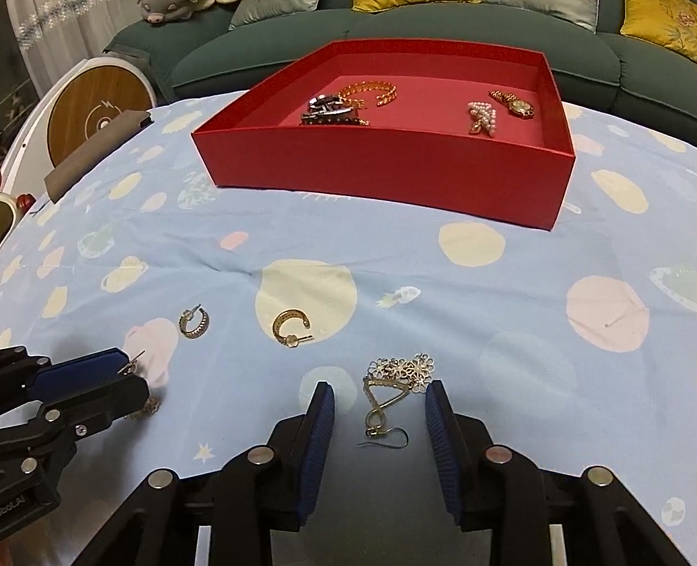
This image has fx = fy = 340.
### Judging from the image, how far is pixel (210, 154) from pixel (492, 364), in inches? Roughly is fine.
9

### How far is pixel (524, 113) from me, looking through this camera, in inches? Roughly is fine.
10

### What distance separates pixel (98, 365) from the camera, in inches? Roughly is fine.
5

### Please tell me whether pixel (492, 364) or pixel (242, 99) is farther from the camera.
pixel (242, 99)

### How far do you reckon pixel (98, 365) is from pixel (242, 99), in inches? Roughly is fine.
9

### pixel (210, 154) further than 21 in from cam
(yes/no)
No

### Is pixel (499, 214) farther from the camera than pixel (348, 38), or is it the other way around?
pixel (348, 38)

